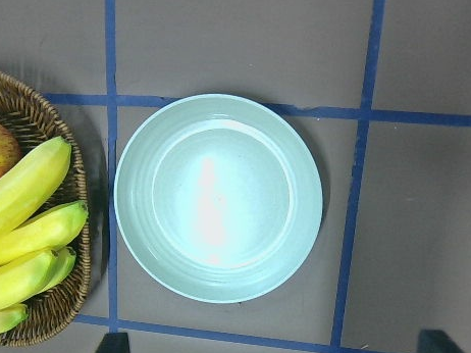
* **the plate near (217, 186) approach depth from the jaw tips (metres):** 0.305
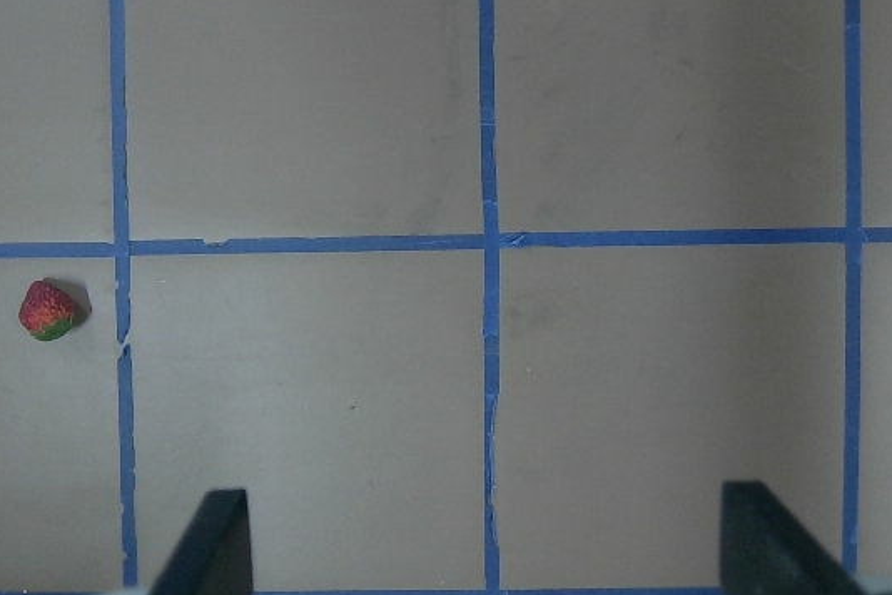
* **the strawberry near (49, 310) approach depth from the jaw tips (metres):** 0.322
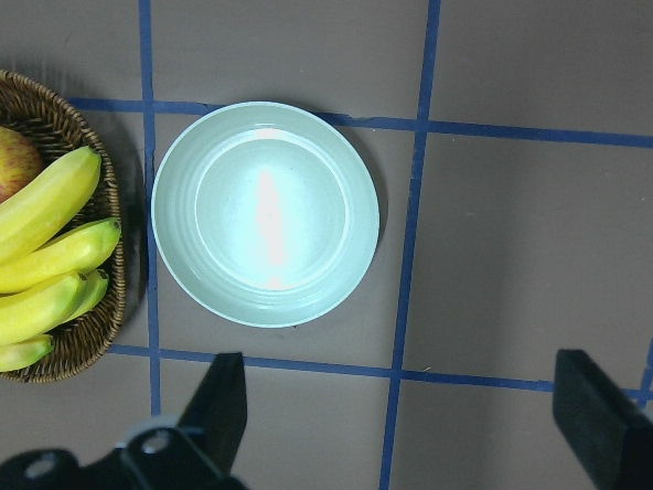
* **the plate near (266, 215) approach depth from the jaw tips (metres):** 0.303
